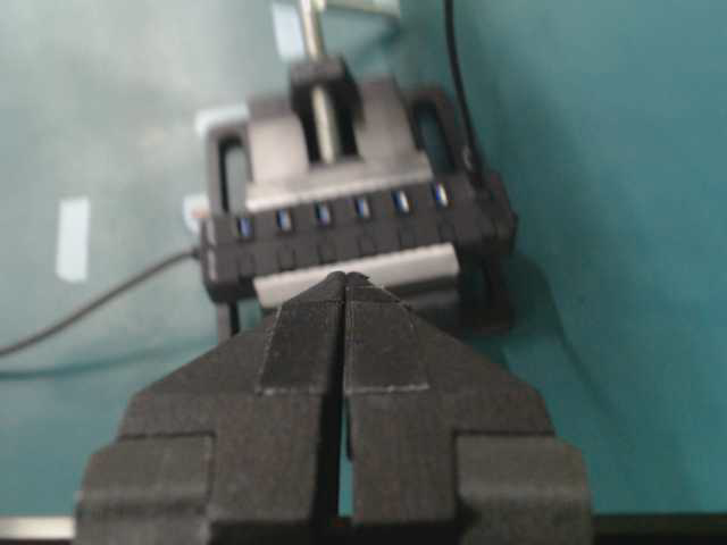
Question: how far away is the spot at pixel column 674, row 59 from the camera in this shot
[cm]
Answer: 50.2 centimeters

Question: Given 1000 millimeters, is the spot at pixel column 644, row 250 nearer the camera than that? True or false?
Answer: true

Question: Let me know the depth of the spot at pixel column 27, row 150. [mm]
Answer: 502 millimeters

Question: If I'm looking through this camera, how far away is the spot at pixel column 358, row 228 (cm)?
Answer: 38.1 centimeters

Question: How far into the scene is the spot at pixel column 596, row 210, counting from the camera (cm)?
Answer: 44.1 centimeters

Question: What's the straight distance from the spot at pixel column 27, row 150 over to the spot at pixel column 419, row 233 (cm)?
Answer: 29.3 centimeters

